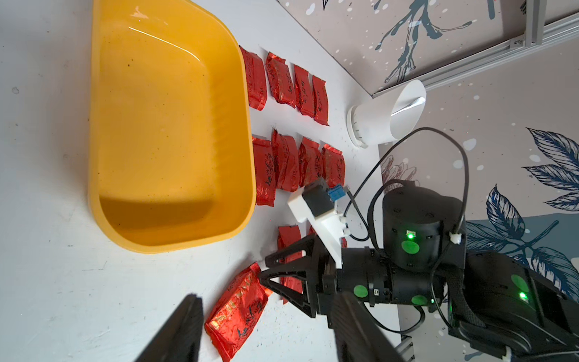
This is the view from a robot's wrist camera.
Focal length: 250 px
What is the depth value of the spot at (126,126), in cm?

about 24.3 cm

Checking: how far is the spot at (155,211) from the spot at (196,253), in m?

about 0.069 m

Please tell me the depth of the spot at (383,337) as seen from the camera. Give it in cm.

about 7.8 cm

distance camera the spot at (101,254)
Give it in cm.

about 21.8 cm

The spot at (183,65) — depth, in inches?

about 11.8 in

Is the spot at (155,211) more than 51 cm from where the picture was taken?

no

